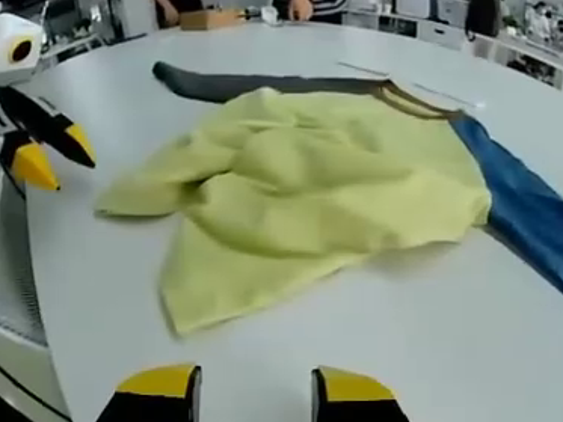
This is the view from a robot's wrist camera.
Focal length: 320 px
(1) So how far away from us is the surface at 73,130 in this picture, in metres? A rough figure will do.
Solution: Looks like 0.25 m.
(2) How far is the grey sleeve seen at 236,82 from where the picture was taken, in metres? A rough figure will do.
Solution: Roughly 0.47 m.
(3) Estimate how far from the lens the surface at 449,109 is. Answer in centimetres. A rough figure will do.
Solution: Roughly 39 cm from the viewpoint.
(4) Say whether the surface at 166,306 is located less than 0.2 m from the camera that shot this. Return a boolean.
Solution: True
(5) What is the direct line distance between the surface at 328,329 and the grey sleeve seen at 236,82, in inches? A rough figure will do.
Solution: About 17 in.
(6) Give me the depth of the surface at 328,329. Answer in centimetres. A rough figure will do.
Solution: Its depth is about 15 cm.
